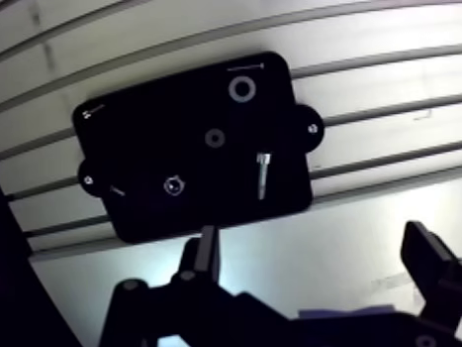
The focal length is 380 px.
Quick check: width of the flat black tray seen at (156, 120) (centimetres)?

Roughly 15.4 centimetres.

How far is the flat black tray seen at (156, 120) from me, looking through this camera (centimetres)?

About 33.4 centimetres.

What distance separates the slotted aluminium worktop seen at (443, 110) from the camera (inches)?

The slotted aluminium worktop seen at (443, 110) sits about 13.1 inches away.

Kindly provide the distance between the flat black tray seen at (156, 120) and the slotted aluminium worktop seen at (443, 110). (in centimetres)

Around 27.6 centimetres.

